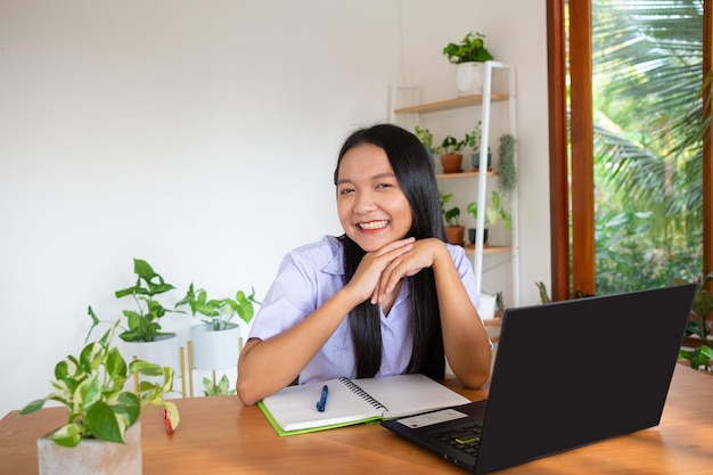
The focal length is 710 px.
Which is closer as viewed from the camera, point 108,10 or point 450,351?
point 450,351

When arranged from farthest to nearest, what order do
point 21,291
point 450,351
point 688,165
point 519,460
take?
point 21,291
point 688,165
point 450,351
point 519,460

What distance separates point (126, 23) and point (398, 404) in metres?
2.81

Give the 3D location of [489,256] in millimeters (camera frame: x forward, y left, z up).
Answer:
(3639, -679, -99)

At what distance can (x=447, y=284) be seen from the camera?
1502 mm

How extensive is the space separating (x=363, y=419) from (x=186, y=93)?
275 centimetres

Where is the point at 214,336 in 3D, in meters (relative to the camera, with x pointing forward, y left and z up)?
(3.25, 0.65, -0.45)

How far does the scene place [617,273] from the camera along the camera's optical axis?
306 centimetres

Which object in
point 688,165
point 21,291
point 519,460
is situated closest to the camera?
point 519,460

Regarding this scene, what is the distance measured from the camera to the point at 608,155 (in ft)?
10.1

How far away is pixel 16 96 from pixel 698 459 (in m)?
3.17

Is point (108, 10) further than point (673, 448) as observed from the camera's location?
Yes

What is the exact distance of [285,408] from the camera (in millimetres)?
1236

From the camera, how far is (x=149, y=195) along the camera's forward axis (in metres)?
3.49

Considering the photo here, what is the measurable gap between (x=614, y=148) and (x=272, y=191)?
1.71 m

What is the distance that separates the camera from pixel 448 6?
3775 mm

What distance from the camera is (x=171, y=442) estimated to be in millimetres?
1092

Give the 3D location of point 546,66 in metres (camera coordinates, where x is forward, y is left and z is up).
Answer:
(3.21, -0.86, 0.77)

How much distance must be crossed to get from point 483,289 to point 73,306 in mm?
2021

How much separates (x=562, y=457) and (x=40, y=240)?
289 cm

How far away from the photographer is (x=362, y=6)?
3.95m

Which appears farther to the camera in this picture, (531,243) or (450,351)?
(531,243)

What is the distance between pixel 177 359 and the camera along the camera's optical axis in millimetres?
3391
